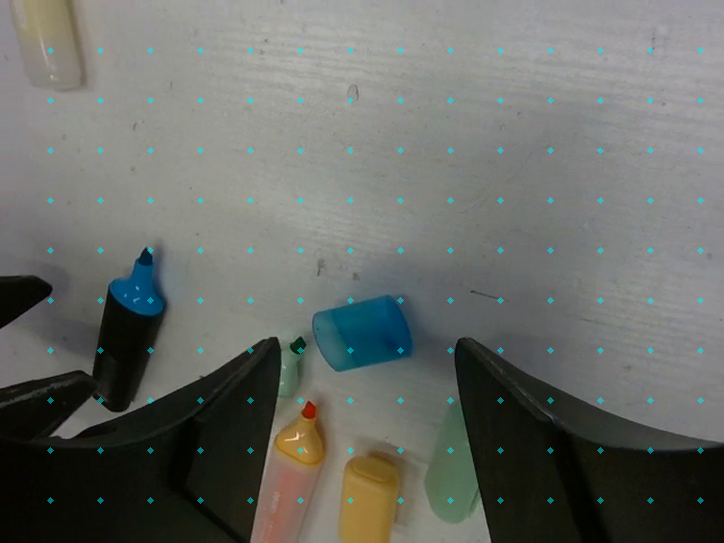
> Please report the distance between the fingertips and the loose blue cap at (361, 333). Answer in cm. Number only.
0.9
